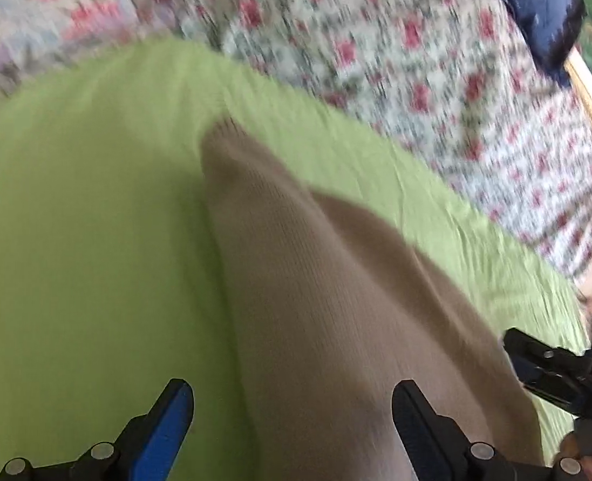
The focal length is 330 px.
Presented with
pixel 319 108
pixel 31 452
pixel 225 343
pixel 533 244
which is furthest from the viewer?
pixel 533 244

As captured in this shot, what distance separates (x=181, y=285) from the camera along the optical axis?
0.625 feet

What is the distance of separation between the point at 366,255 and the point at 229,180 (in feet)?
0.343

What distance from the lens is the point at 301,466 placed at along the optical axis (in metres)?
0.103

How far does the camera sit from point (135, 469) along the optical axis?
0.056 meters

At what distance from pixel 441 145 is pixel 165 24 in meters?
0.488

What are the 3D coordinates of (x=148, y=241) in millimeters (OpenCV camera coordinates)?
(-94, -2, 198)

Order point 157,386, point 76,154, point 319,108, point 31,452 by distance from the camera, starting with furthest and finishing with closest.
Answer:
point 319,108 → point 76,154 → point 157,386 → point 31,452

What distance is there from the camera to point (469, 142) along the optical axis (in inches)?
20.58

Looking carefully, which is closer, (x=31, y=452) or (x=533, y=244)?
(x=31, y=452)

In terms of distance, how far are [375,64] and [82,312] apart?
1.604 ft

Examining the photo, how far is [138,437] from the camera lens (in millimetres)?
67

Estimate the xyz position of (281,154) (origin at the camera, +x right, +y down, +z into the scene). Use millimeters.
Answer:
(-15, -91, 342)

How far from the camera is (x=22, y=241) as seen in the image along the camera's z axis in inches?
5.89

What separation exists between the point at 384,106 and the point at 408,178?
5.00 inches

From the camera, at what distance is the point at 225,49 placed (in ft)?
1.395

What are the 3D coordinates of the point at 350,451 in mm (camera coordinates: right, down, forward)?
(20, 76, 102)

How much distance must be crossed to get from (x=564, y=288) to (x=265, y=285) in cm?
97.1

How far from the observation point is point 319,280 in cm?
15.6

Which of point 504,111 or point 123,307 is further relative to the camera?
point 504,111

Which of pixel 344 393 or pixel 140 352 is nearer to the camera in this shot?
pixel 344 393

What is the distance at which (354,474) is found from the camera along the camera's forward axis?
96 millimetres

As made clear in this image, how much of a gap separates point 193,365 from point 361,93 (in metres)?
0.466
